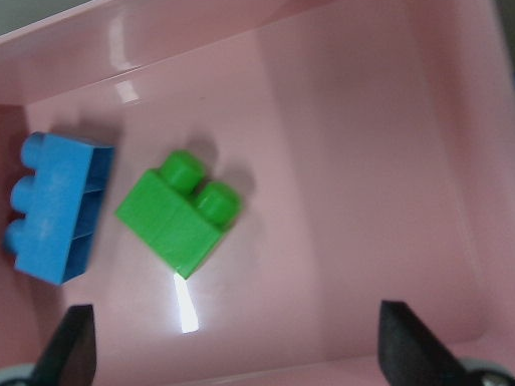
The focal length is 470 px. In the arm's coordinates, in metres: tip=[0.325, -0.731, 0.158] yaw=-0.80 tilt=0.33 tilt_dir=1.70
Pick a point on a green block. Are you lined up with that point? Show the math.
Green block: at (181, 223)
Where the gripper would land: (280, 250)
Error right in the image ≈ -0.056 m
Error up in the image ≈ 0.021 m
Image right, in the arm's axes = (cos(yaw), sin(yaw)) = (cos(-0.80), sin(-0.80)) = (0.697, -0.717)
Image up, in the arm's axes = (-sin(yaw), cos(yaw)) = (0.717, 0.697)
Move = error right * image right + error up * image up = -0.056 * (0.697, -0.717) + 0.021 * (0.717, 0.697) = (-0.024, 0.055) m
Target = tip + move = (0.325, -0.731) + (-0.024, 0.055) = (0.301, -0.676) m
Distance to move = sqrt((-0.024)^2 + 0.055^2) = 0.060 m
Lined up (within 0.02 m)? 0.060 >= 0.02, so no
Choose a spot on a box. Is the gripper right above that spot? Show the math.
Box: at (323, 59)
Where the gripper would land: (280, 250)
Error right in the image ≈ 0.033 m
Error up in the image ≈ 0.123 m
Image right, in the arm's axes = (cos(yaw), sin(yaw)) = (cos(-0.80), sin(-0.80)) = (0.697, -0.717)
Image up, in the arm's axes = (-sin(yaw), cos(yaw)) = (0.717, 0.697)
Move = error right * image right + error up * image up = 0.033 * (0.697, -0.717) + 0.123 * (0.717, 0.697) = (0.111, 0.062) m
Target = tip + move = (0.325, -0.731) + (0.111, 0.062) = (0.436, -0.669) m
Distance to move = sqrt(0.111^2 + 0.062^2) = 0.127 m
Lined up (within 0.02 m)? 0.127 >= 0.02, so no
